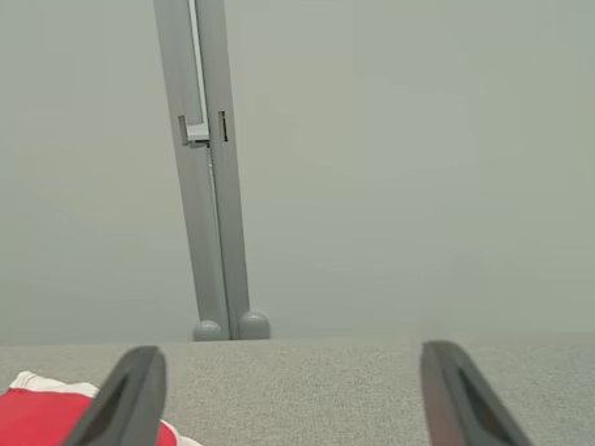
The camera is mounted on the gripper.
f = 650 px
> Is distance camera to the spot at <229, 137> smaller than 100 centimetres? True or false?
True
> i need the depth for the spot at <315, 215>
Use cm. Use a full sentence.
From the lens, the spot at <315, 215> is about 76.6 centimetres away.
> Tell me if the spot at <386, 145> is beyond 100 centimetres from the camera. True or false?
False
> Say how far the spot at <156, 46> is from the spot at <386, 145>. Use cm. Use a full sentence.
The vector from the spot at <156, 46> to the spot at <386, 145> has a length of 26.9 centimetres.
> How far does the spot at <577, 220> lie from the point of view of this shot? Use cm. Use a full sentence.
In this image, the depth of the spot at <577, 220> is roughly 75.5 centimetres.
